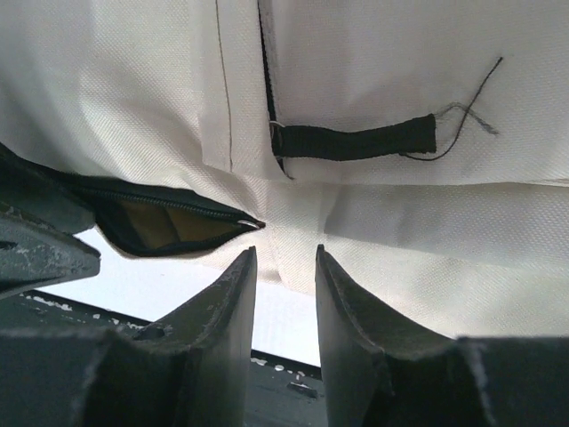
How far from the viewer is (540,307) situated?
0.446 ft

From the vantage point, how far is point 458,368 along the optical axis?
3.4cm

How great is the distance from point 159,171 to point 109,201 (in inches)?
1.61

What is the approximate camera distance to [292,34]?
122 mm

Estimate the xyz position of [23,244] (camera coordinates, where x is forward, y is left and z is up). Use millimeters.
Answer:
(145, 99, -12)

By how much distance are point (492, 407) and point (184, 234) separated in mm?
170

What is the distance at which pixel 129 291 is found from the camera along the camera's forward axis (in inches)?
10.81

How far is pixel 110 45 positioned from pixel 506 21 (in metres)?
0.138

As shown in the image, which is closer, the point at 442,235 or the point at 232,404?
the point at 232,404

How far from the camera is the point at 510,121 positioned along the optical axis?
0.106 meters

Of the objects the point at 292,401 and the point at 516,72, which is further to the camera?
the point at 292,401

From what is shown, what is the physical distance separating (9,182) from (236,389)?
0.137m

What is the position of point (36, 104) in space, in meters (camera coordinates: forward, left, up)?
(0.171, 0.111, 0.049)

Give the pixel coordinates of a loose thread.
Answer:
(480,88)

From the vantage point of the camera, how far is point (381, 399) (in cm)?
5.3

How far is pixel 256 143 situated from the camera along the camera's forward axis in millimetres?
132

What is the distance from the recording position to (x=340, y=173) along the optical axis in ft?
0.439
